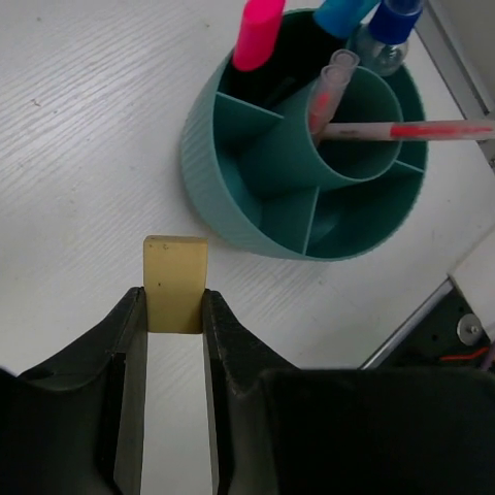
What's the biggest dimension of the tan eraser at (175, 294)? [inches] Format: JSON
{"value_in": 1.4}
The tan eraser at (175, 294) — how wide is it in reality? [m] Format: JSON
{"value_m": 0.022}
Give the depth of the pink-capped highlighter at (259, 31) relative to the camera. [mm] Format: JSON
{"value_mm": 192}
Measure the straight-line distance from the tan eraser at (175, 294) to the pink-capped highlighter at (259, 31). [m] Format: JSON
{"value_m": 0.136}
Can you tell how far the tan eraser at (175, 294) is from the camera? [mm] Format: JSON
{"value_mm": 142}
